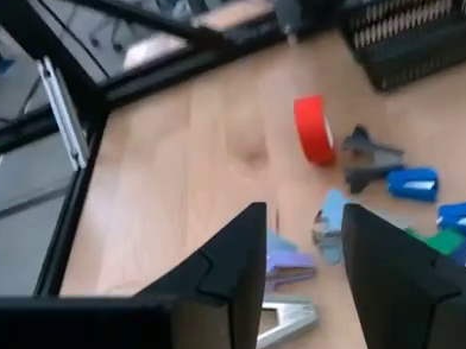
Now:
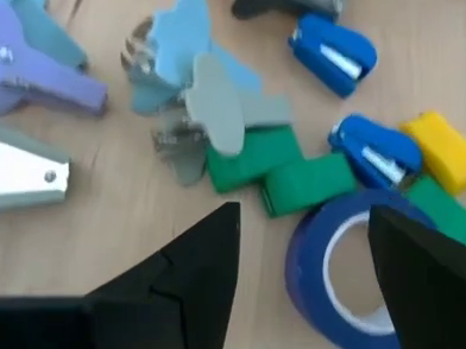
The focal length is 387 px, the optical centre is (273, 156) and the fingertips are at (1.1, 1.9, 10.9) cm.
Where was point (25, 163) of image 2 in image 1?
[293, 308]
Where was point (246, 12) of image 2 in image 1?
[358, 189]
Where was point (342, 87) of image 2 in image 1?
[428, 196]
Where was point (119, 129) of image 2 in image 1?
[325, 277]
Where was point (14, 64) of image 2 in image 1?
[273, 260]
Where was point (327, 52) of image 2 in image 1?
[409, 184]
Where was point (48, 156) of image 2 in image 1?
[301, 302]
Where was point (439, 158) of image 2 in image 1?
out of view
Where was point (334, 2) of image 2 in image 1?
[399, 160]
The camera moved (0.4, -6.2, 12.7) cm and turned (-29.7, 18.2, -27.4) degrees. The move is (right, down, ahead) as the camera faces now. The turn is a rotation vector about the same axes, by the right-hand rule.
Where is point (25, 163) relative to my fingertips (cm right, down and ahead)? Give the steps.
Same point in image 1: (293, 308)
Lens distortion: small
Corrected for the turn = (293, 308) rotated by (29.7, -18.2, 27.4) degrees = (147, 70)
Shift in x = 147 - 25 = 122 px
Pixels from centre = 147 - 273 = -126 px
Depth = (focal length · move right - pixels from centre · move ahead) / shift = (387 · 0.4 - (-126) · 12.7) / 122 = (154.8 - (-1600.2)) / 122 = 1755 / 122 = 14.4 cm
Right of the camera = (x - centre x) · depth / focal length = (25 - 273) · 14.4 / 387 = -9.2 cm
Down from the camera = (y - centre y) · depth / focal length = (163 - 156) · 14.4 / 387 = 0.3 cm
From the fingertips = (right, down, depth) - fingertips = (-9.2, 0.3, 14.4) - (1.1, 1.9, 10.9) = (-10.3, -1.6, 3.5) cm
Between the fingers? no
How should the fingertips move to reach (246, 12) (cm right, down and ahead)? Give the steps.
Same point in image 1: (358, 189)
Lens distortion: small
Corrected for the turn = (358, 189) rotated by (29.7, -18.2, 27.4) degrees = (262, -7)
Shift in y = -7 - 12 = -19 px
Pixels from centre = -7 - 156 = -163 px
Depth = (focal length · move down - pixels from centre · move ahead) / shift = (387 · (-6.2) - (-163) · 12.7) / (-19) = (-2399.4 - (-2070.1)) / (-19) = -329.3 / (-19) = 17.3 cm
Right of the camera = (x - centre x) · depth / focal length = (246 - 273) · 17.3 / 387 = -1.2 cm
Down from the camera = (y - centre y) · depth / focal length = (12 - 156) · 17.3 / 387 = -6.4 cm
From the fingertips = (right, down, depth) - fingertips = (-1.2, -6.4, 17.3) - (1.1, 1.9, 10.9) = (-2.3, -8.3, 6.4) cm
Between the fingers? no
